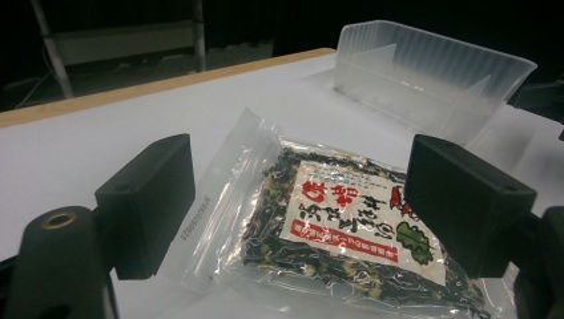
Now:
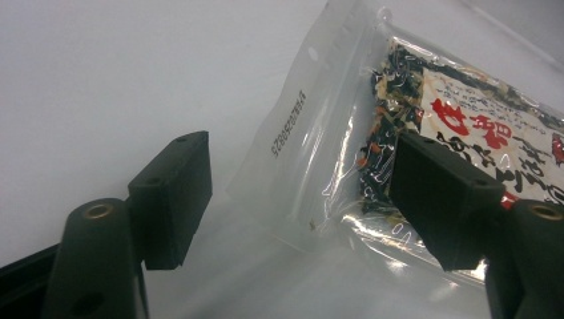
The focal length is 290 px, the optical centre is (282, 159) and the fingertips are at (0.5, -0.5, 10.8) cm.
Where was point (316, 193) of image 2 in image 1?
[213, 257]
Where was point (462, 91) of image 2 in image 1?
[327, 170]
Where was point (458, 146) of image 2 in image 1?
[312, 211]
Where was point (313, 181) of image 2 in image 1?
[212, 249]
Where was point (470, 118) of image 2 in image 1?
[330, 189]
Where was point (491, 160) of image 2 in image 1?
[337, 214]
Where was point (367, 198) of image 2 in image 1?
[247, 255]
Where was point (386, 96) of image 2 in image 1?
[270, 186]
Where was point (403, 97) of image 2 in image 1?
[281, 185]
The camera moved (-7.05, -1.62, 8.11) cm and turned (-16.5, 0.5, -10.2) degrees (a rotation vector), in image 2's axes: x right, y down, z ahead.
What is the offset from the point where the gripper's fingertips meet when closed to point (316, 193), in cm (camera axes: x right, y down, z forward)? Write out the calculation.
Same point in image 1: (213, 257)
Lens distortion: small
Corrected for the turn = (213, 257) rotated by (16.5, -0.5, 10.2) degrees = (205, 157)
Shift in x = 205 - 316 = -111 px
Pixels from centre = 205 - 282 = -77 px
Depth = (focal length * move right - pixels from centre * move ahead) / shift = (290 * (-7.05) - (-77) * 8.11) / (-111) = (-2044.5 - (-624.47)) / (-111) = -1420.03 / (-111) = 12.8 cm
Right of the camera = (x - centre x) * depth / focal length = (316 - 282) * 12.8 / 290 = 1.5 cm
Down from the camera = (y - centre y) * depth / focal length = (193 - 159) * 12.8 / 290 = 1.5 cm
From the fingertips = (right, down, depth) - fingertips = (1.5, 1.5, 12.8) - (0.5, -0.5, 10.8) = (1.0, 2.0, 2.0) cm
Would the fingertips close on that exact spot? no
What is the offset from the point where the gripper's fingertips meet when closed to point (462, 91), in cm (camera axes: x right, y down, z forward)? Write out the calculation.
Same point in image 1: (327, 170)
Lens distortion: small
Corrected for the turn = (327, 170) rotated by (16.5, -0.5, 10.2) degrees = (330, 93)
Shift in x = 330 - 462 = -132 px
Pixels from centre = 330 - 282 = 48 px
Depth = (focal length * move right - pixels from centre * move ahead) / shift = (290 * (-7.05) - 48 * 8.11) / (-132) = (-2044.5 - 389.28) / (-132) = -2433.78 / (-132) = 18.4 cm
Right of the camera ~ 11.6 cm
Down from the camera ~ -4.4 cm
From the fingertips = (right, down, depth) - fingertips = (11.6, -4.4, 18.4) - (0.5, -0.5, 10.8) = (11.1, -3.9, 7.6) cm
Would the fingertips close on that exact spot? no
